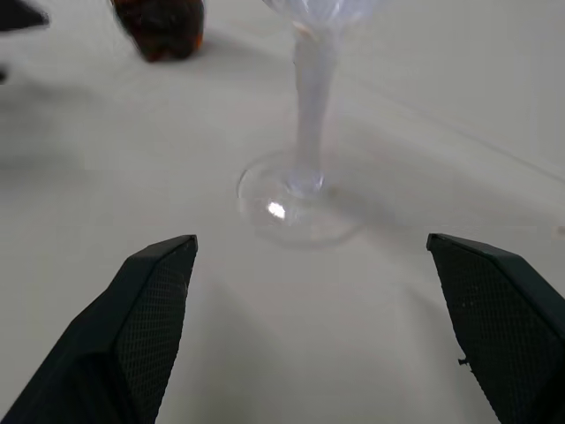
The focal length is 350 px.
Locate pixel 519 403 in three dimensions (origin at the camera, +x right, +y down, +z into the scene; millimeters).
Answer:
(44, 36, 64)

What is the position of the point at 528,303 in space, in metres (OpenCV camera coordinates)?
(0.045, 0.017, 0.063)

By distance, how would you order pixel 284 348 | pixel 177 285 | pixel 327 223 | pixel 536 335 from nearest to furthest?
pixel 536 335 < pixel 177 285 < pixel 284 348 < pixel 327 223

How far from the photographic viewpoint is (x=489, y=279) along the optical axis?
74mm

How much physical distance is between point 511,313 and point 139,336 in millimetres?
71

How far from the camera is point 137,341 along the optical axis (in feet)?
0.20

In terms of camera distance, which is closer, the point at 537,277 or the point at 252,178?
the point at 537,277

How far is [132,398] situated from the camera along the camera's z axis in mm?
61

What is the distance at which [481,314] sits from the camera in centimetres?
7.6

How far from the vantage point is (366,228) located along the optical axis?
0.531 ft

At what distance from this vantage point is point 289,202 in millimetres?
173

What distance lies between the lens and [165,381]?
75 mm

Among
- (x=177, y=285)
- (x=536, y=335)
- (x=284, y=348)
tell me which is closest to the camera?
(x=536, y=335)

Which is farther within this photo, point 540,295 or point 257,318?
point 257,318

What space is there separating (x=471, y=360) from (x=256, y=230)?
3.96 inches

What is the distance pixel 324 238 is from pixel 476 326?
0.09 metres

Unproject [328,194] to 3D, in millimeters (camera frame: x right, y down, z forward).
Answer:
(23, -8, 176)

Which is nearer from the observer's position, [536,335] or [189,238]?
[536,335]

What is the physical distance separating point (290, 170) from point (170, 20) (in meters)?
0.17

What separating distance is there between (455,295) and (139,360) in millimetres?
75

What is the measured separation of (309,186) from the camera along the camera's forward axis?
17.9cm

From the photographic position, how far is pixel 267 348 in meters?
0.11
